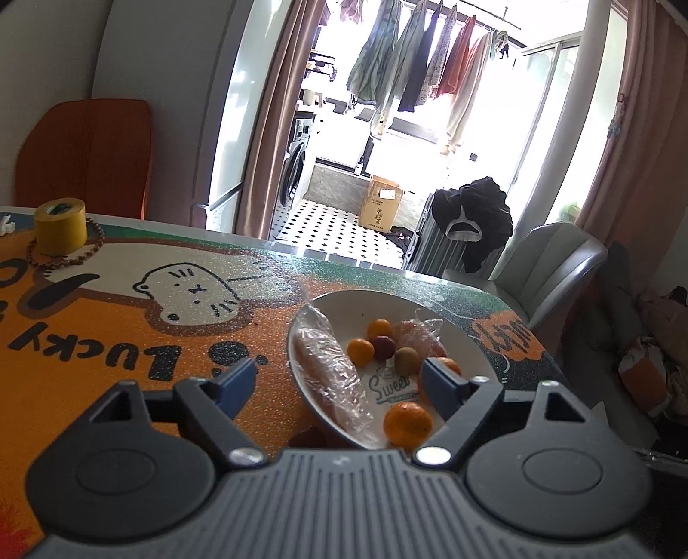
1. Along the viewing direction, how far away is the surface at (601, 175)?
102.5 cm
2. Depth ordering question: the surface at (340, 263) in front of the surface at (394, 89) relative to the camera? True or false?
true
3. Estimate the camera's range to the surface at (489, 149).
204.0 cm
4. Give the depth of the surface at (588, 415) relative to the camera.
6.4 cm
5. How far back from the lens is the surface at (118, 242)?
34.7 cm
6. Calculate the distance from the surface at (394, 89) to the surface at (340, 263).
197.2 cm
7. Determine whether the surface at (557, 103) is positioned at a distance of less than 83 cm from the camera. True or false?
false
